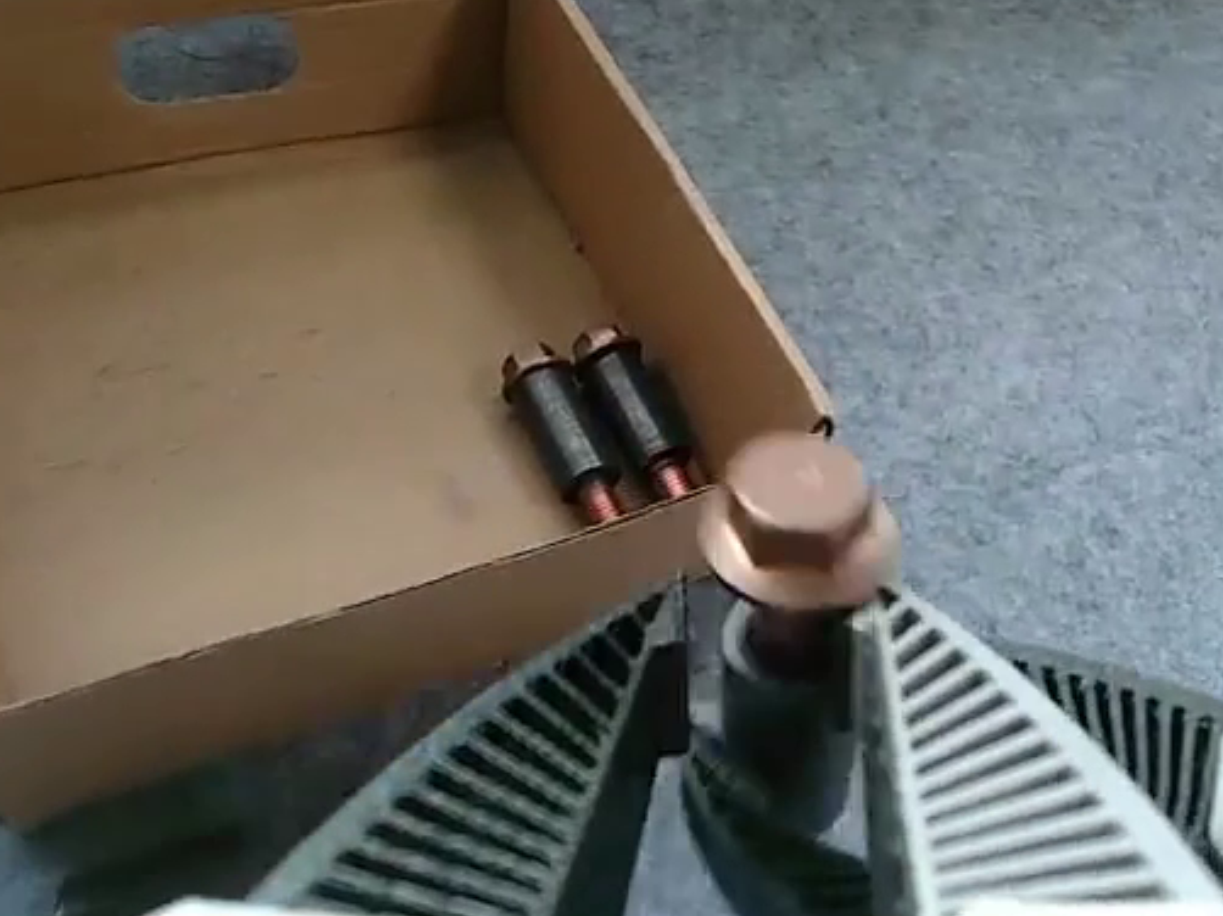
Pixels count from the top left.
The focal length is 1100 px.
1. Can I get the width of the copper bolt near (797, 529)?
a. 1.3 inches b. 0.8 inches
b
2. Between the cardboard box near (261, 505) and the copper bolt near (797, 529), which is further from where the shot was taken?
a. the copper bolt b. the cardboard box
b
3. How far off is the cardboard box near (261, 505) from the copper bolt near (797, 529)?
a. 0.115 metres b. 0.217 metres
b
